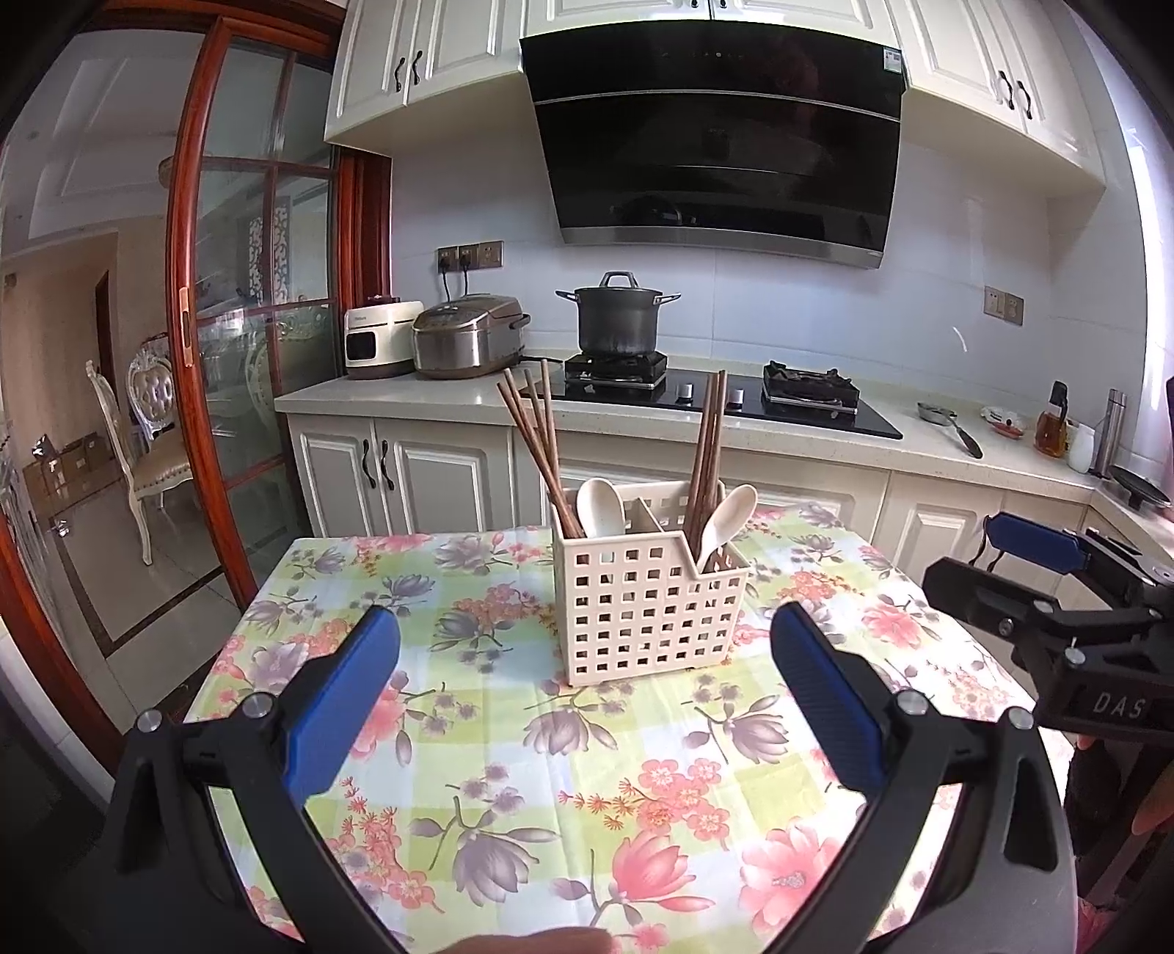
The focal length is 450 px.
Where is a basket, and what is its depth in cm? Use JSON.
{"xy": [633, 604], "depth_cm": 32.1}
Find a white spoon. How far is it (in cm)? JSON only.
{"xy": [601, 508], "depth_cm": 36.9}
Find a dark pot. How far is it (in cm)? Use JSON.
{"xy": [617, 319], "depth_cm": 96.6}
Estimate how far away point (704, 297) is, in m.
1.212
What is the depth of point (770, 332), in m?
1.191
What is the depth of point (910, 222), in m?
0.907
